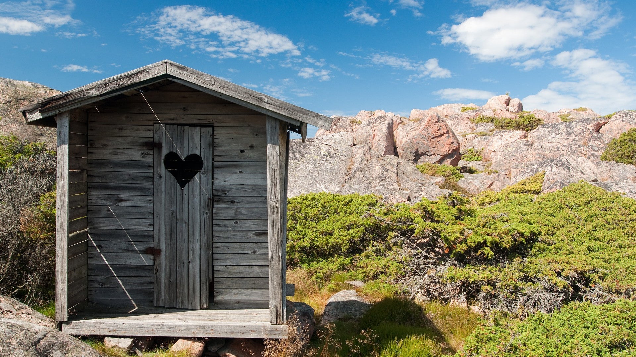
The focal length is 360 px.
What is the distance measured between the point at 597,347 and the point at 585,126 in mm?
21328

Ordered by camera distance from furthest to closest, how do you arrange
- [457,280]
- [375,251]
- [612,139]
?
[612,139] > [375,251] > [457,280]

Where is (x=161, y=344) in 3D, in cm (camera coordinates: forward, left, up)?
(448, 194, -207)

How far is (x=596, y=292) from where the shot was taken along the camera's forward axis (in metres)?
5.56

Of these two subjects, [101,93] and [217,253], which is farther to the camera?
[217,253]

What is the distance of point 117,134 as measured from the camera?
190 inches

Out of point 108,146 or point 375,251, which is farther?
point 375,251

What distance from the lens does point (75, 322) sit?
4.32 m

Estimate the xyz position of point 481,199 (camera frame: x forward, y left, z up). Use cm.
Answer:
(1181, -536, -70)

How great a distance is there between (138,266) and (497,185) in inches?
604

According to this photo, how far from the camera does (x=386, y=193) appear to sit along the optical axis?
11.8 m

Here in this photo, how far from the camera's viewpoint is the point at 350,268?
8.03 meters

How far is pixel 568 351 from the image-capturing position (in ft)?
12.0

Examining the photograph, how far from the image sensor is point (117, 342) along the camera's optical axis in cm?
429

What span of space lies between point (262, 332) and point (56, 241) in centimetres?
264

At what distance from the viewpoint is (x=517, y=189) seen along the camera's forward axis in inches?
484

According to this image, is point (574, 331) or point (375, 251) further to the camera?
point (375, 251)

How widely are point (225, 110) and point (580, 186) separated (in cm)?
958

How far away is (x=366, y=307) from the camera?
6.22 m

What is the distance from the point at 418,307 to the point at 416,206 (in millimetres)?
2051

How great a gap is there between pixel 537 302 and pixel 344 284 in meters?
3.43

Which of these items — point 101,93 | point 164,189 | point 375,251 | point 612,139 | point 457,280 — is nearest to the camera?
point 101,93

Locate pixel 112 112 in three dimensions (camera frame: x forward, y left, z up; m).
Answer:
(4.84, 2.75, 0.89)
